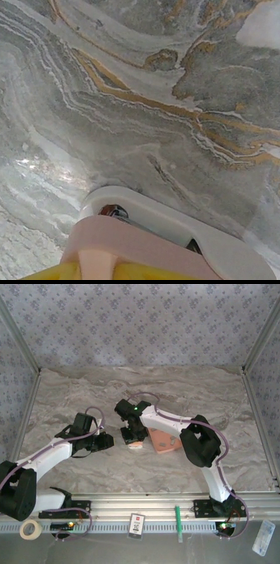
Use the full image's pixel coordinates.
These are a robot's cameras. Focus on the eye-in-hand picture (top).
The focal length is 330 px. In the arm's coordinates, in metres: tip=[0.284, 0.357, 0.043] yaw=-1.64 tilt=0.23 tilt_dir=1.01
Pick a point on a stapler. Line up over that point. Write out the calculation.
Stapler: pixel (166, 244)
Where the gripper would land: (104, 276)
Gap right in the image ≈ 0.018 m
Gap up in the image ≈ 0.004 m
Image right, in the arm's axes = (cos(yaw), sin(yaw)) = (cos(-1.64), sin(-1.64)) = (-0.069, -0.998)
Image up, in the arm's axes = (-sin(yaw), cos(yaw)) = (0.998, -0.069)
Move = gap right · image right + gap up · image up = 0.018 · (-0.069, -0.998) + 0.004 · (0.998, -0.069) = (0.003, -0.018) m
New position = tip + move = (0.284, 0.357) + (0.003, -0.018) = (0.287, 0.339) m
Length of the move = √(0.003² + (-0.018)²) = 0.018 m
Lined up before moving (within 0.02 m)? 0.018 < 0.02, so yes
